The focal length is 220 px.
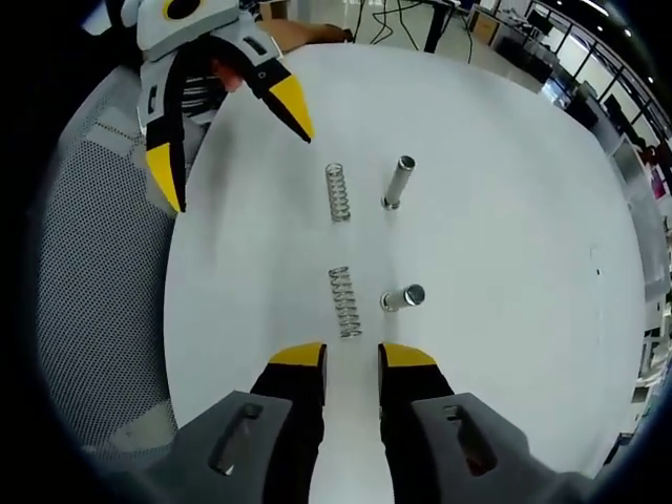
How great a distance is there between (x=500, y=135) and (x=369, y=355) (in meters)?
0.330

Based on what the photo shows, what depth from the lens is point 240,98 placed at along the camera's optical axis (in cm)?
24.2

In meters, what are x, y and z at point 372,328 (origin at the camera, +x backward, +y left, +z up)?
(-0.157, -0.021, -0.058)

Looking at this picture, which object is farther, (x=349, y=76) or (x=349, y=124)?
(x=349, y=76)

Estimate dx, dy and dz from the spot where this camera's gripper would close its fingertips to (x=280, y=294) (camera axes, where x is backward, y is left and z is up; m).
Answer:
(-0.038, 0.052, 0.027)

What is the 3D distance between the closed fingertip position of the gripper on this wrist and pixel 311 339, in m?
0.040

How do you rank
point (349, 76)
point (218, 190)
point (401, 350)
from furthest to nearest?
1. point (349, 76)
2. point (218, 190)
3. point (401, 350)

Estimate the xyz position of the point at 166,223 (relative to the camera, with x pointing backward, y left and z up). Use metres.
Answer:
(-0.193, 0.202, 0.030)

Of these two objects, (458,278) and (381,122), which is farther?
(381,122)

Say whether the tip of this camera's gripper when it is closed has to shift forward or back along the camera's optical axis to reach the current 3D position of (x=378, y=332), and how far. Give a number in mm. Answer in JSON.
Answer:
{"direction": "forward", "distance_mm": 30}

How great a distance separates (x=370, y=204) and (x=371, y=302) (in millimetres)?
83

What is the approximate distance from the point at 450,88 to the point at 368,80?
5.56 inches

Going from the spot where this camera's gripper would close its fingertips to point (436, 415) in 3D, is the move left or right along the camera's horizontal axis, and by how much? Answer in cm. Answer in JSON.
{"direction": "right", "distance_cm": 2.1}

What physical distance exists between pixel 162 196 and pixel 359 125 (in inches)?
9.46

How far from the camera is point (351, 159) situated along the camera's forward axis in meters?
0.204

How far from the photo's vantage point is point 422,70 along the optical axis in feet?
0.902

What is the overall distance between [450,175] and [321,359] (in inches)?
8.09

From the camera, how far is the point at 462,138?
0.222 metres

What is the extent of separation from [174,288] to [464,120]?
394 millimetres

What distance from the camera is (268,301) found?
0.161 m

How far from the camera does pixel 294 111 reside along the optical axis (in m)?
0.123

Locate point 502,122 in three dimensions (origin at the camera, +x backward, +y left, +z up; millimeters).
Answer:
(-244, -255, 204)

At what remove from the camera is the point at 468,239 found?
180mm

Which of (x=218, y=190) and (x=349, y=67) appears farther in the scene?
(x=349, y=67)

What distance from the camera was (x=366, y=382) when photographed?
5.64 inches

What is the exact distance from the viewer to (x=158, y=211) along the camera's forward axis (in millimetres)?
181

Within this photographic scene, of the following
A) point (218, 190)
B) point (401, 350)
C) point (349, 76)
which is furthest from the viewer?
point (349, 76)
